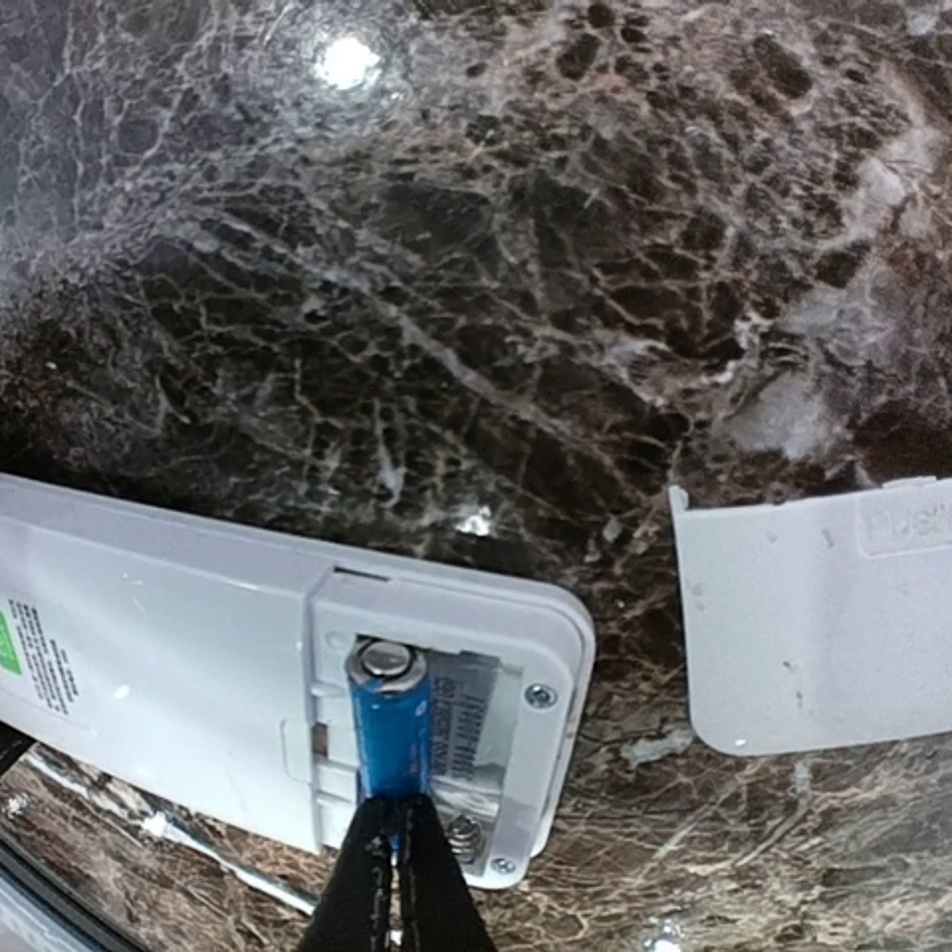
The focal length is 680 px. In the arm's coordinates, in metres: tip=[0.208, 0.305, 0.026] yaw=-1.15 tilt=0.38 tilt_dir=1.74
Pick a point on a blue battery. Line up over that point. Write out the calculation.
Blue battery: pixel (391, 685)
Spot straight below the gripper: (426, 759)
Error right in the image ~ 0.001 m
Error up in the image ~ 0.029 m
Image right, in the arm's axes = (cos(yaw), sin(yaw)) = (cos(-1.15), sin(-1.15)) = (0.408, -0.913)
Image up, in the arm's axes = (-sin(yaw), cos(yaw)) = (0.913, 0.408)
Move = error right * image right + error up * image up = 0.001 * (0.408, -0.913) + 0.029 * (0.913, 0.408) = (0.027, 0.011) m
Target = tip + move = (0.208, 0.305) + (0.027, 0.011) = (0.235, 0.316) m
Length of the move = sqrt(0.027**2 + 0.011**2) = 0.029 m
Lined up before the move (within 0.02 m)? 0.029 >= 0.02, so no
